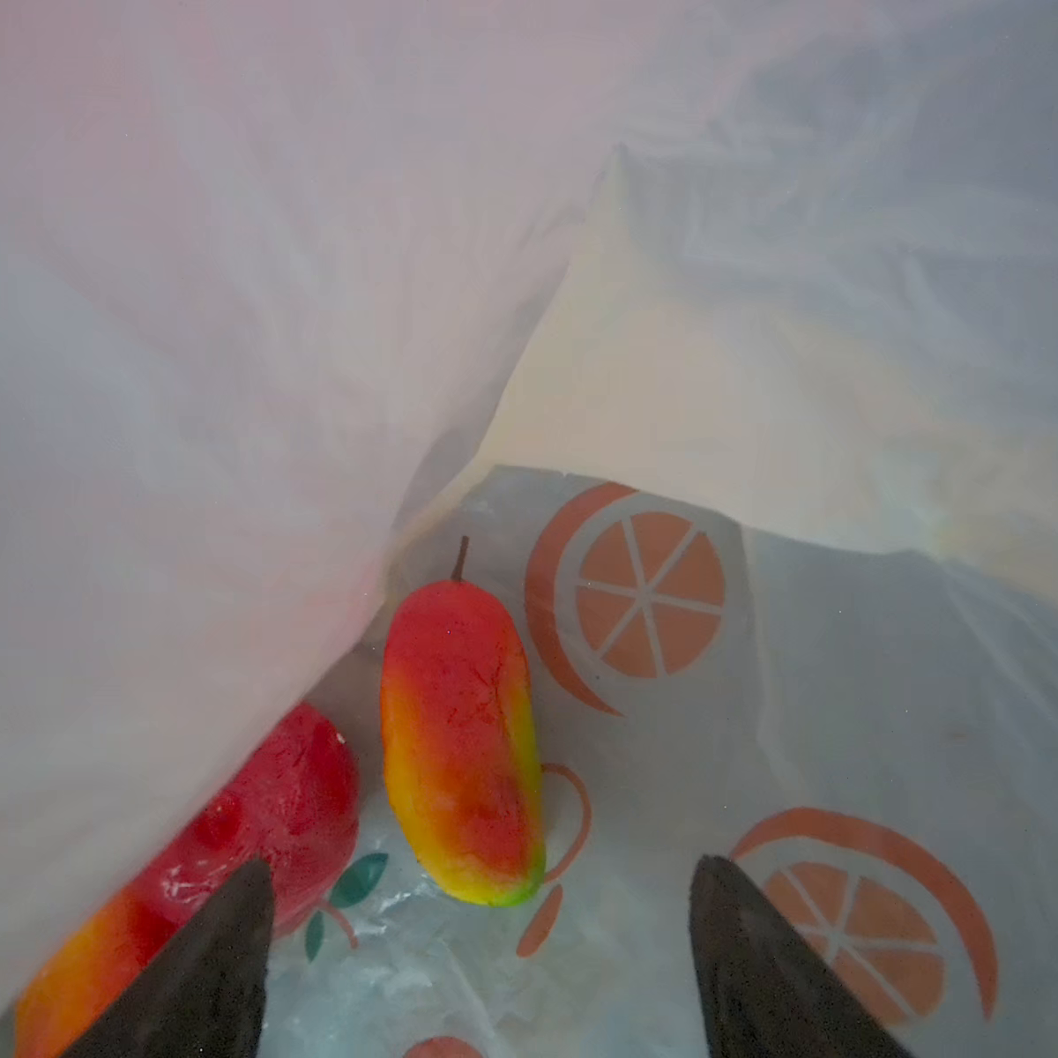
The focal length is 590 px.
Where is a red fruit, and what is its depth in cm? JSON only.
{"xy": [285, 813], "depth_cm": 16.9}
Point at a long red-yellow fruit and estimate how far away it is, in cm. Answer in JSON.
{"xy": [461, 762], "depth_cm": 15.3}
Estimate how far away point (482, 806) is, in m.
0.15
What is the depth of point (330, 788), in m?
0.17
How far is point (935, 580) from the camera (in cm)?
18.8
